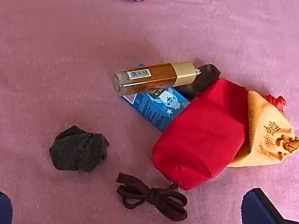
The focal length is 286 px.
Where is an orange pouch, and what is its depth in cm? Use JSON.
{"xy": [270, 136], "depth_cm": 41.3}
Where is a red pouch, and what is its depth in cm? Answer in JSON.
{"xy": [202, 139], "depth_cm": 37.5}
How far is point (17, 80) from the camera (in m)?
0.44
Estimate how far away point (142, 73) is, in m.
0.38
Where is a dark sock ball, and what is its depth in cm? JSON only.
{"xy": [78, 150], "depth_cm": 35.4}
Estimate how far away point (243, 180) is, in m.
0.41
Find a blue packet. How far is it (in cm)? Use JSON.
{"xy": [156, 106], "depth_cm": 40.1}
